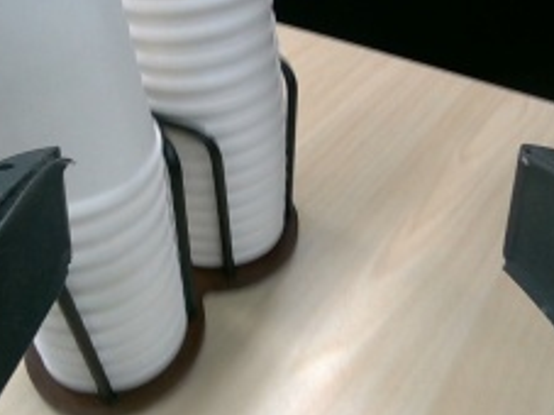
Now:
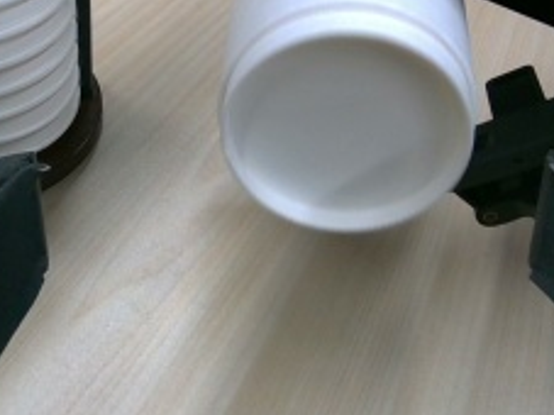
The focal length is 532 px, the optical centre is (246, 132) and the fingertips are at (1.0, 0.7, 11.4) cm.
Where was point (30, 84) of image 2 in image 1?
[260, 207]
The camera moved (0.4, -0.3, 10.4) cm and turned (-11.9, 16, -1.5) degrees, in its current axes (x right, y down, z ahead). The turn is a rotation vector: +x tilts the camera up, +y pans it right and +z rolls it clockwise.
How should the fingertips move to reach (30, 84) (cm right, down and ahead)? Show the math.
In image 1: (260, 207)
Lens distortion: small
With the camera's turn undone = (260, 207) rotated by (11.9, -16, 1.5) degrees = (108, 94)
Disparity in x = 108 - 30 = 78 px
Pixels from centre = 108 - 246 = -138 px
Depth = (focal length * move right - pixels from centre * move ahead) / disparity = (532 * 0.4 - (-138) * 10.4) / 78 = (212.8 - (-1435.2)) / 78 = 1648 / 78 = 21.1 cm
Right of the camera = (x - centre x) * depth / focal length = (30 - 246) * 21.1 / 532 = -8.6 cm
Down from the camera = (y - centre y) * depth / focal length = (84 - 132) * 21.1 / 532 = -1.9 cm
From the fingertips = (right, down, depth) - fingertips = (-8.6, -1.9, 21.1) - (1.0, 0.7, 11.4) = (-9.6, -2.6, 9.7) cm
Between the fingers? no
